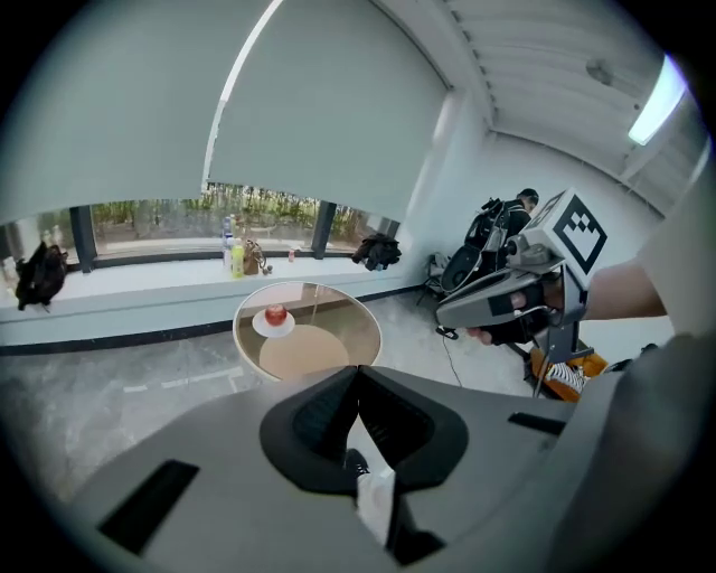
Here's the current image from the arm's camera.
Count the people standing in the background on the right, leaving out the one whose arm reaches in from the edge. There is one person in the background on the right.
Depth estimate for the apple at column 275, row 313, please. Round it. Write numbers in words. Fifty-nine centimetres
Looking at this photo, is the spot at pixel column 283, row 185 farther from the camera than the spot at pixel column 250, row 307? Yes
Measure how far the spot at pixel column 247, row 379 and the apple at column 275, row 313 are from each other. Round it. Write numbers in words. Sixty centimetres
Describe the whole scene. A fisheye view shows a room with a grey floor, large pale blinds and a low window ledge holding bottles and dark items. A round glass-topped table stands near the middle with a red fruit on a white plate. On the right, an arm holds a gripper device with a black-and-white marker on it, and a person in dark clothing is behind it.
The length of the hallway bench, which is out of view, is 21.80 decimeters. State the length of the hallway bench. The hallway bench is 21.80 decimeters long.
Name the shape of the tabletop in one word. Round
